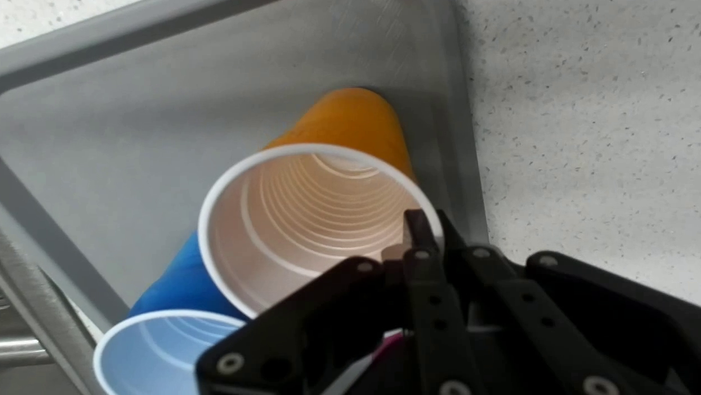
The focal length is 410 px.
[request] Please report the distance between the lens and the spot at pixel 547,165. No need to be exact.
[reply] 28 cm
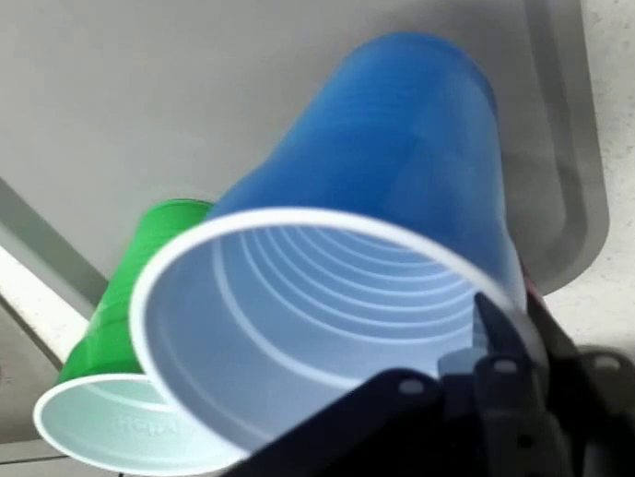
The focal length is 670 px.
[request] Please report the distance between the lens and the spot at pixel 80,236. No need to be exact.
[reply] 39 cm
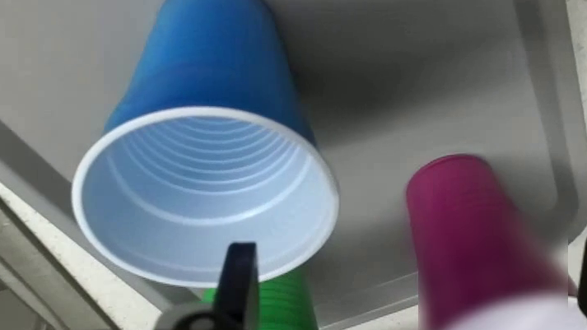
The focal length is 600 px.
[request] Please report the distance between the lens and the spot at pixel 242,111. No need to be exact.
[reply] 18 cm
